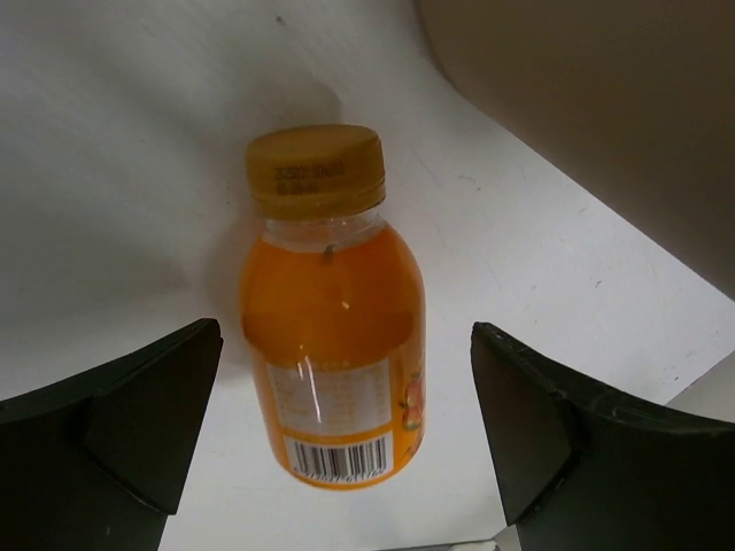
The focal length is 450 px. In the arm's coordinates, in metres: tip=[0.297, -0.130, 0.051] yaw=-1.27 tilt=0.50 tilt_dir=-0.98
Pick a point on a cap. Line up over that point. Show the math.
Cap: at (310, 172)
Going straight down, the gripper lands at: (342, 330)
Offset right in the image ~ -0.005 m
Offset up in the image ~ 0.057 m
Image right, in the arm's axes = (cos(yaw), sin(yaw)) = (cos(-1.27), sin(-1.27)) = (0.296, -0.955)
Image up, in the arm's axes = (-sin(yaw), cos(yaw)) = (0.955, 0.296)
Move = offset right * image right + offset up * image up = -0.005 * (0.296, -0.955) + 0.057 * (0.955, 0.296) = (0.053, 0.022) m
New position = tip + move = (0.297, -0.130) + (0.053, 0.022) = (0.350, -0.108) m
Length of the move = sqrt(0.053**2 + 0.022**2) = 0.057 m
Lined up before the move (within 0.02 m)? 0.057 >= 0.02, so no
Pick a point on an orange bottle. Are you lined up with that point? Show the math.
Orange bottle: at (333, 287)
Going straight down, the gripper lands at: (342, 330)
Offset right in the image ~ -0.006 m
Offset up in the image ~ 0.029 m
Image right, in the arm's axes = (cos(yaw), sin(yaw)) = (cos(-1.27), sin(-1.27)) = (0.296, -0.955)
Image up, in the arm's axes = (-sin(yaw), cos(yaw)) = (0.955, 0.296)
Move = offset right * image right + offset up * image up = -0.006 * (0.296, -0.955) + 0.029 * (0.955, 0.296) = (0.026, 0.014) m
New position = tip + move = (0.297, -0.130) + (0.026, 0.014) = (0.323, -0.116) m
Length of the move = sqrt(0.026**2 + 0.014**2) = 0.030 m
Lined up (within 0.02 m)? 0.030 >= 0.02, so no
